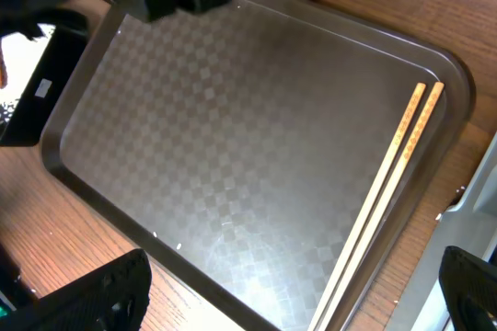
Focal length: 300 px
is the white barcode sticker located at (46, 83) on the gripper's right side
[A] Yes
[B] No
[B] No
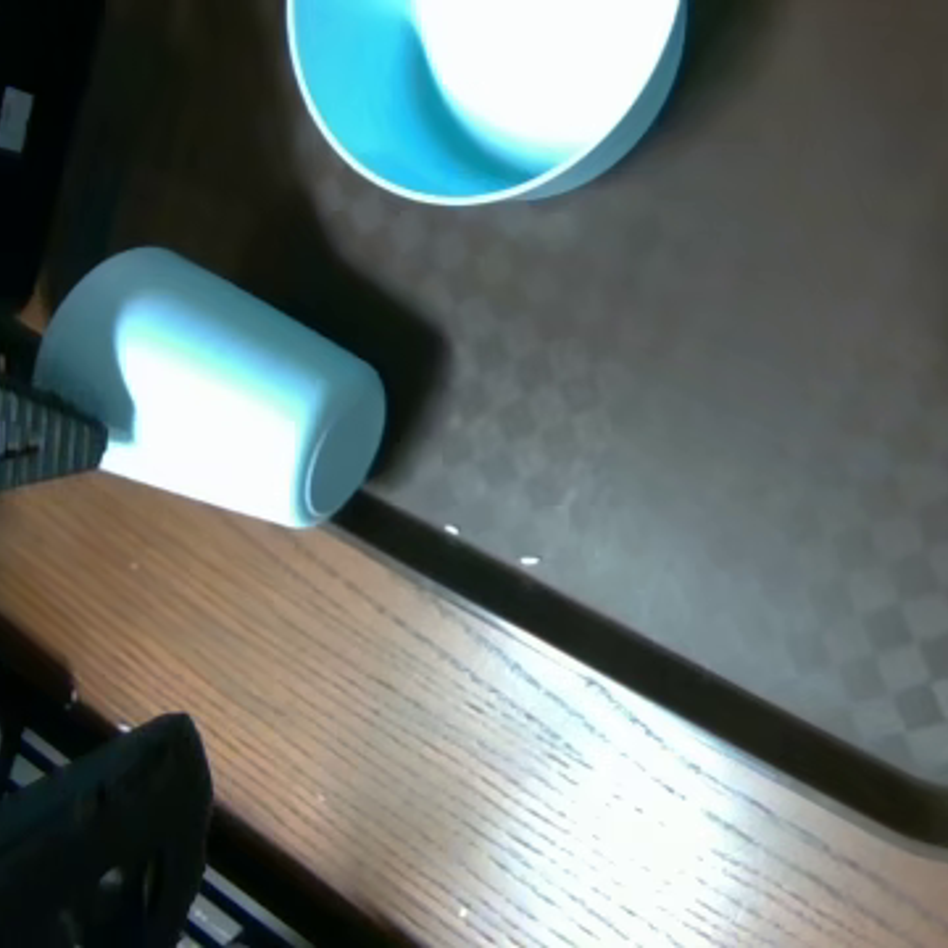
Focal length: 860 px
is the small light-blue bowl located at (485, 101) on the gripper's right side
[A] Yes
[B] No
[B] No
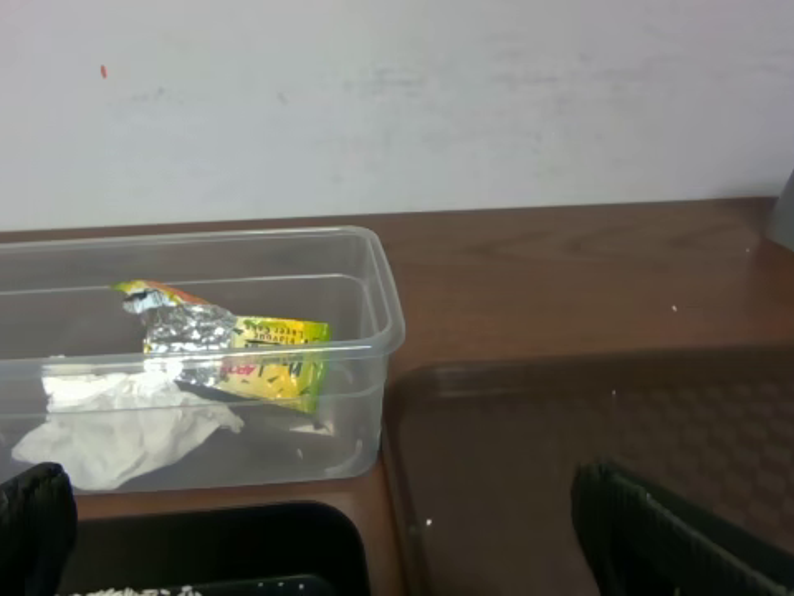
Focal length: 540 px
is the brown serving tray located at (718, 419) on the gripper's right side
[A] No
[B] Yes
[B] Yes
